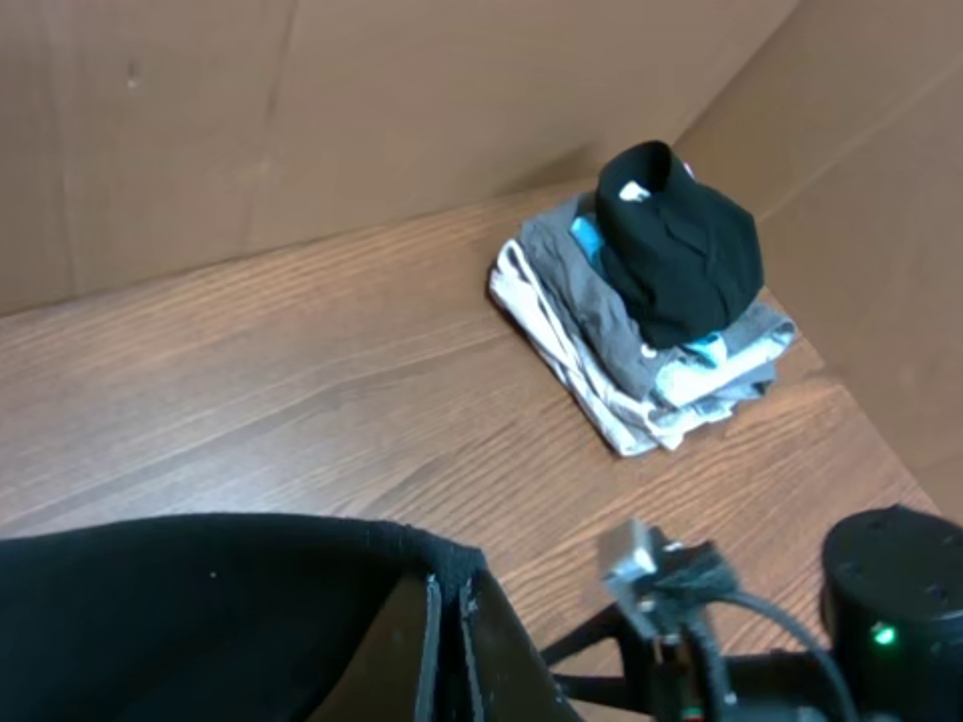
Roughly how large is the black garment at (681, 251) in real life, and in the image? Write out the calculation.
True span ≈ 22.0 cm
Opposite edges: (619, 154), (728, 325)
Span in pixels = √((728 − 619)² + (325 − 154)²) = 203 px
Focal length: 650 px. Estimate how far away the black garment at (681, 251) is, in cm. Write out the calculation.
Depth = focal length × true span / span in pixels = 650 × 22.0 / 203 = 70.4 cm
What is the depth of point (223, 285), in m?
0.60
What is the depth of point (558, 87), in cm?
64.9
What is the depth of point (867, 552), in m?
0.26
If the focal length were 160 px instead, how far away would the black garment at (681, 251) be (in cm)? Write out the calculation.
Depth = focal length × true span / span in pixels = 160 × 22.0 / 203 = 17.3 cm
